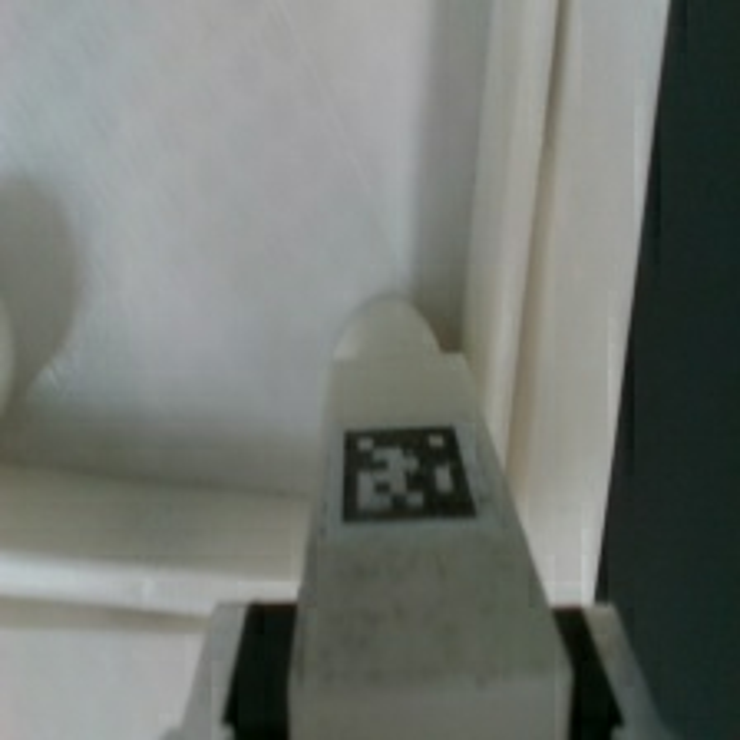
### Order point x=655, y=282 and the leg at pixel x=411, y=546 by distance to the camera: which is closest?
The leg at pixel x=411, y=546.

### Find the depth of point x=635, y=186. (Unit: centimeters)
11.2 cm.

### Give me the depth of point x=612, y=262. (Unit: centimeters)
11.5 cm.

### How much depth separates point x=335, y=705 from point x=229, y=143 (centimeters)?
7.5 cm.

